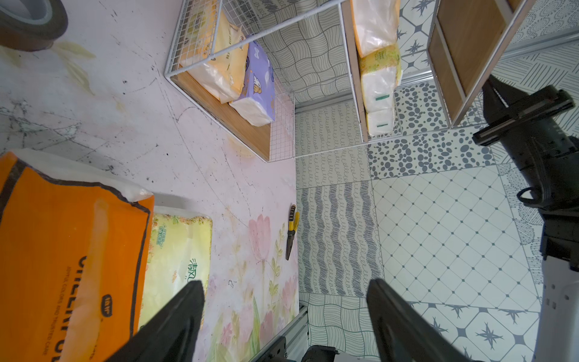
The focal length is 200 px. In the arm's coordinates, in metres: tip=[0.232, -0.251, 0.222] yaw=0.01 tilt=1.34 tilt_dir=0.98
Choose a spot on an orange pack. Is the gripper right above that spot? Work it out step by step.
Orange pack: at (75, 231)
Where the gripper would land: (126, 290)
Error right in the image ≈ -0.039 m
Error up in the image ≈ 0.027 m
Image right, in the arm's axes = (cos(yaw), sin(yaw)) = (cos(0.01), sin(0.01)) = (1.000, 0.010)
Image up, in the arm's axes = (-sin(yaw), cos(yaw)) = (-0.010, 1.000)
Move = error right * image right + error up * image up = -0.039 * (1.000, 0.010) + 0.027 * (-0.010, 1.000) = (-0.039, 0.027) m
New position = tip + move = (0.232, -0.251) + (-0.039, 0.027) = (0.193, -0.224) m
Distance to move = sqrt((-0.039)^2 + 0.027^2) = 0.047 m
Lined up (within 0.02 m)? 0.047 >= 0.02, so no
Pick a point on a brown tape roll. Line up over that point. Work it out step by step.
Brown tape roll: at (47, 18)
Where the gripper would land: (126, 290)
Error right in the image ≈ -0.090 m
Error up in the image ≈ 0.180 m
Image right, in the arm's axes = (cos(yaw), sin(yaw)) = (cos(0.01), sin(0.01)) = (1.000, 0.010)
Image up, in the arm's axes = (-sin(yaw), cos(yaw)) = (-0.010, 1.000)
Move = error right * image right + error up * image up = -0.090 * (1.000, 0.010) + 0.180 * (-0.010, 1.000) = (-0.092, 0.179) m
New position = tip + move = (0.232, -0.251) + (-0.092, 0.179) = (0.140, -0.072) m
Distance to move = sqrt((-0.092)^2 + 0.179^2) = 0.201 m
Already lined up (within 0.02 m)? 0.201 >= 0.02, so no
